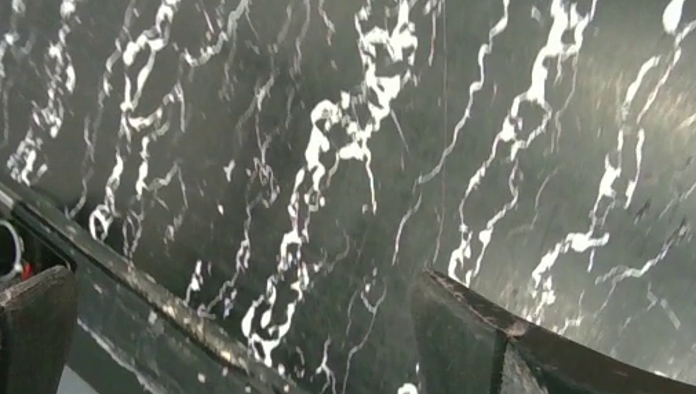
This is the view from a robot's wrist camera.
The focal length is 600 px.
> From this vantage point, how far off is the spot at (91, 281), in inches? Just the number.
23
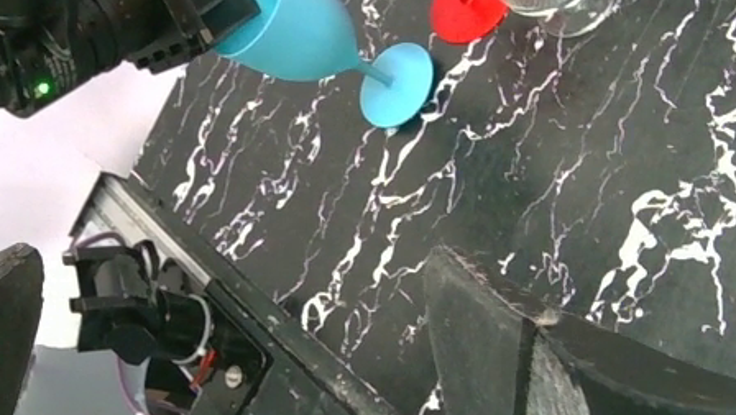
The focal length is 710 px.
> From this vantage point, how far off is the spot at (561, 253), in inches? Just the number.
19
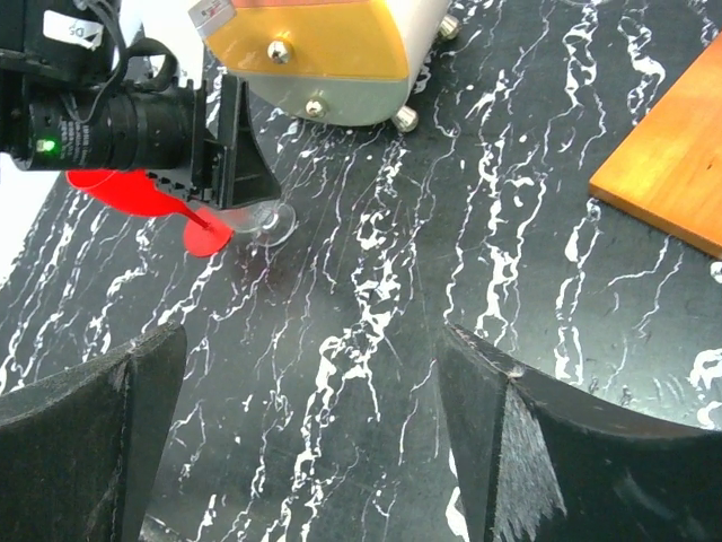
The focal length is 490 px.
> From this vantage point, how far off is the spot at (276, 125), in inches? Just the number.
24
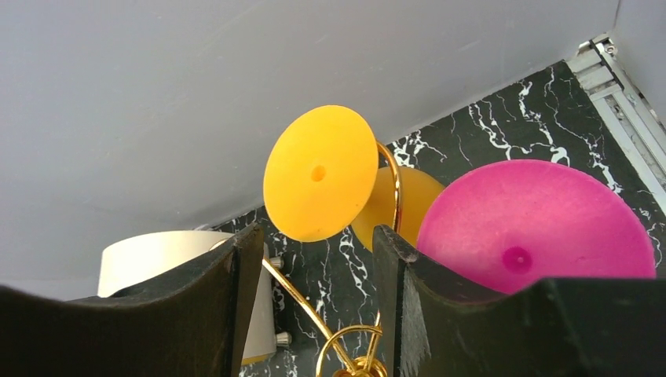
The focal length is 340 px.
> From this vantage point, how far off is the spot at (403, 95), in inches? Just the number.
18
